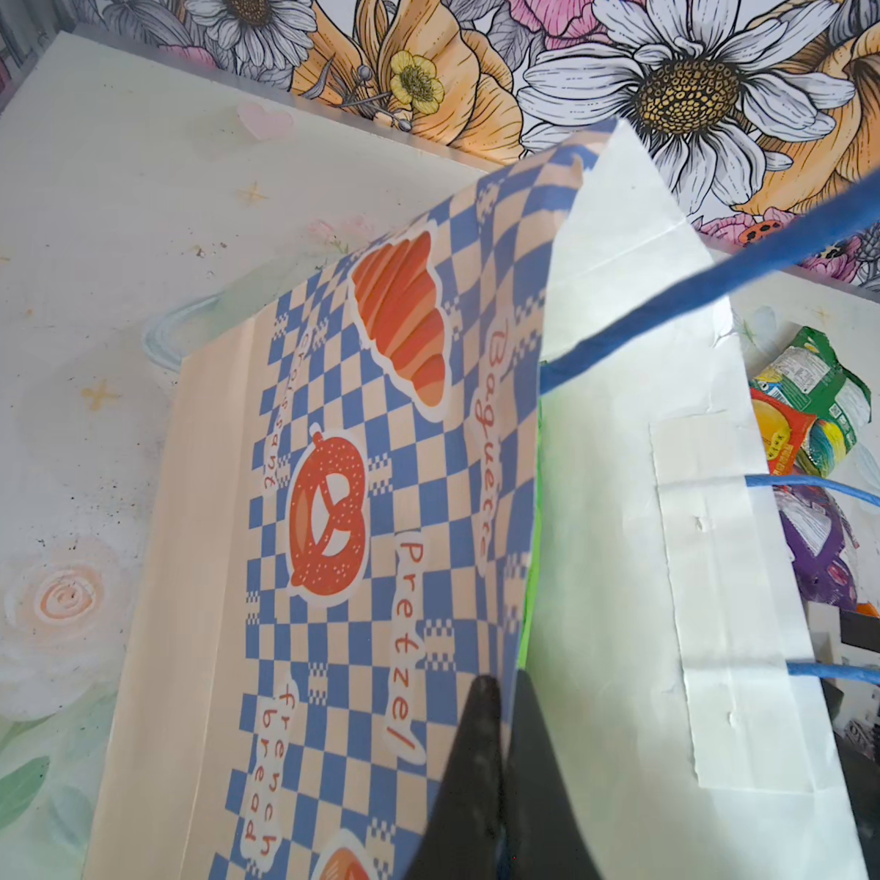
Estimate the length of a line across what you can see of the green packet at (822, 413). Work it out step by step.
True span ≈ 12.2 cm
Edges: (777, 358), (851, 448)
Apparent span = √((851 − 777)² + (448 − 358)²) = 117 px
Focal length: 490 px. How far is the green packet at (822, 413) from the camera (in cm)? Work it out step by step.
Distance = focal length × true span / apparent span = 490 × 12.2 / 117 = 51.1 cm
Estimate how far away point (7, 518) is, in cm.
31.9
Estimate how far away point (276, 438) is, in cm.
19.6
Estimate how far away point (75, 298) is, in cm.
38.2
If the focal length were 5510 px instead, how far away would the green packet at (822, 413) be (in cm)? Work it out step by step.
Distance = focal length × true span / apparent span = 5510 × 12.2 / 117 = 574.5 cm
